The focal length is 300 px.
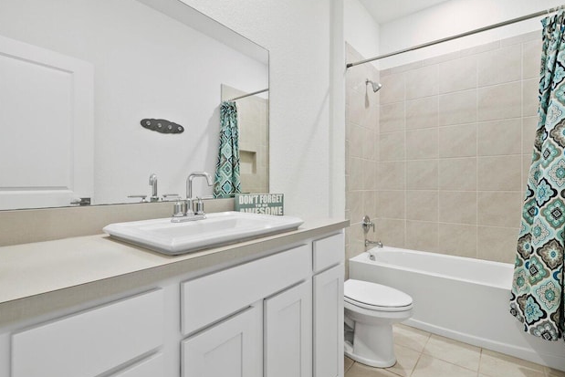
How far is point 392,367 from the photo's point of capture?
177 centimetres

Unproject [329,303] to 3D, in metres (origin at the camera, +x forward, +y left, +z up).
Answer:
(1.34, -0.21, -0.52)

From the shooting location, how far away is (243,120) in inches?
63.2

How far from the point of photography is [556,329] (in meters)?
1.59

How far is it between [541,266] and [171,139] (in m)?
2.07

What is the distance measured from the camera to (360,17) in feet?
8.68

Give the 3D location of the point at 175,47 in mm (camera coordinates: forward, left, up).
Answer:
(1314, 471, 621)

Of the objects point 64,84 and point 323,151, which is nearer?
point 64,84

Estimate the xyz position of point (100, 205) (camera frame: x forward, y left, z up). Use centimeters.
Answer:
(108, 65, -6)

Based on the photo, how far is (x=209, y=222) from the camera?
3.90 feet

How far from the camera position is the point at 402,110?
2.85m

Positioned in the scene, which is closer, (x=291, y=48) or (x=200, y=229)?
(x=200, y=229)

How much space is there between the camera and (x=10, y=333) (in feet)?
1.61

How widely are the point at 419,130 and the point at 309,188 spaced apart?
139 cm

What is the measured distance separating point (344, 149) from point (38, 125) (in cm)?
191

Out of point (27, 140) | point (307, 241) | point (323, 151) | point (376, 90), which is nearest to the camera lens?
point (27, 140)

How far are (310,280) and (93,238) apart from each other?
806mm

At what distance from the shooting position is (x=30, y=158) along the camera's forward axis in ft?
3.06

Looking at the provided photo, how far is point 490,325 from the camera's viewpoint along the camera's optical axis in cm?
191

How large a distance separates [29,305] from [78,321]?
0.09 meters

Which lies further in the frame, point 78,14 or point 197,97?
point 197,97

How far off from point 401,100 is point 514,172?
1.13 metres

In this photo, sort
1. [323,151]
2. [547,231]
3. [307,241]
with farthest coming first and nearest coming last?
1. [323,151]
2. [547,231]
3. [307,241]
